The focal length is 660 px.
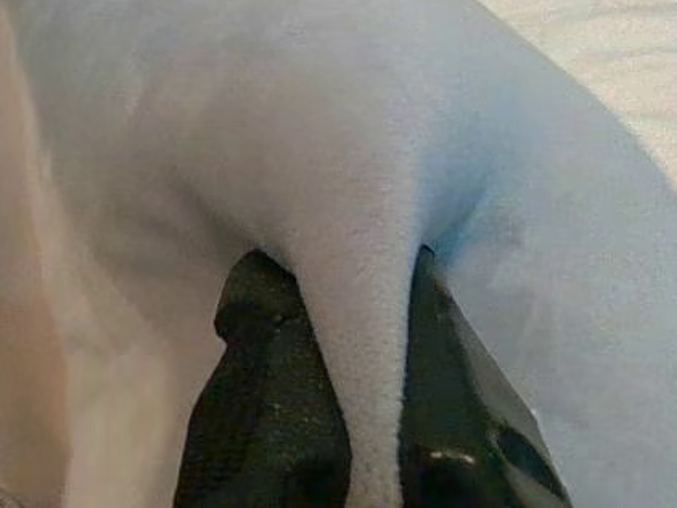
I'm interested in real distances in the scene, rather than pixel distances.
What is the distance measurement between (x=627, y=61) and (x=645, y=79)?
2.0 cm

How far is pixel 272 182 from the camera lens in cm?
8.3

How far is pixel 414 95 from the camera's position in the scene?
8.7 centimetres

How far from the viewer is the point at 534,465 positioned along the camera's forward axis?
62mm

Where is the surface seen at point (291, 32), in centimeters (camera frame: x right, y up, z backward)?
(-0.8, 3.6, -10.5)

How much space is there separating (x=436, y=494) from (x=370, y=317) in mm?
18

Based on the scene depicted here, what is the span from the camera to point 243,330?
7.1 cm

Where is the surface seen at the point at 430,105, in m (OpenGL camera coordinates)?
(0.012, 0.020, -0.088)

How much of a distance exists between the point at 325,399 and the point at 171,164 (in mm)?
64

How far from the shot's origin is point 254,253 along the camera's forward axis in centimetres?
8.2

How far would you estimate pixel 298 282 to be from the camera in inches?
2.88

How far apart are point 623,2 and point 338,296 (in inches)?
18.24

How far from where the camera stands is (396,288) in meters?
0.069

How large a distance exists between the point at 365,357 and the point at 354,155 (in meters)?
0.025

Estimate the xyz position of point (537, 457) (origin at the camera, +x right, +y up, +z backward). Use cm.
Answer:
(1.9, -1.9, -6.4)

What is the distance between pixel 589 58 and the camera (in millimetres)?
423

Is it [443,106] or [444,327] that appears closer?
[444,327]

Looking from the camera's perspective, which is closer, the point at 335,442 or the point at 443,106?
the point at 335,442

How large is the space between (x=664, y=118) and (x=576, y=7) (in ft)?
0.422

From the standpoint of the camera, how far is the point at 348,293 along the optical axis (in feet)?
0.226
